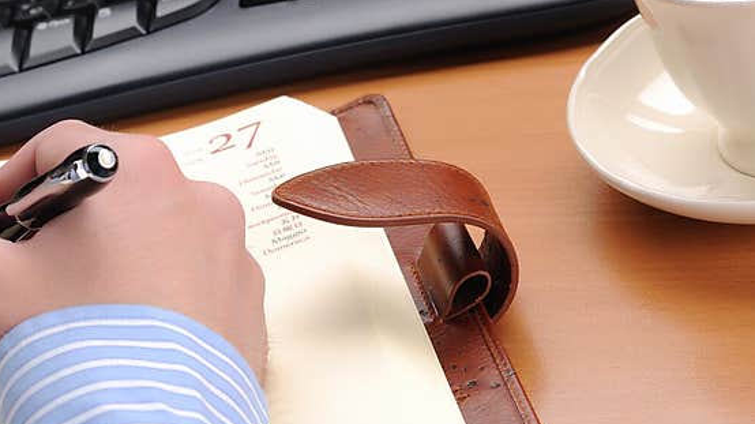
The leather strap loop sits 25.4 in from the camera.
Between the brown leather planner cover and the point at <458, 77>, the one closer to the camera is the brown leather planner cover.
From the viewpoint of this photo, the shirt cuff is 22.8 in away.
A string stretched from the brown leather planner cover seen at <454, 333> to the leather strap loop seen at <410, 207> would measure 1.7 in.
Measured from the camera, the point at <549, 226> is 27.5 in away.
